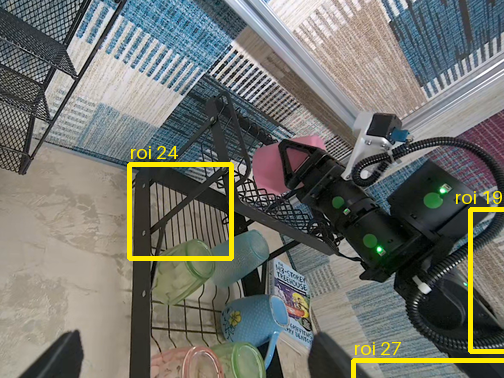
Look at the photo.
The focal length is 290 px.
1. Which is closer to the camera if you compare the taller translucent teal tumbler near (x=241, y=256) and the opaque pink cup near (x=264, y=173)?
The opaque pink cup
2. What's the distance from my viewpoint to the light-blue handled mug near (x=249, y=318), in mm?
Approx. 514 millimetres
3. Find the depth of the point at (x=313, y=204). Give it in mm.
Approx. 415 millimetres
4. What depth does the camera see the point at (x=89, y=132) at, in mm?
Approx. 496 millimetres
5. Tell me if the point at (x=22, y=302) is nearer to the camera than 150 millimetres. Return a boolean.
False
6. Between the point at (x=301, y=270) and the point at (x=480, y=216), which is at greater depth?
The point at (x=301, y=270)
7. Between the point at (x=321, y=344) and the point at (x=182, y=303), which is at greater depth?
The point at (x=182, y=303)
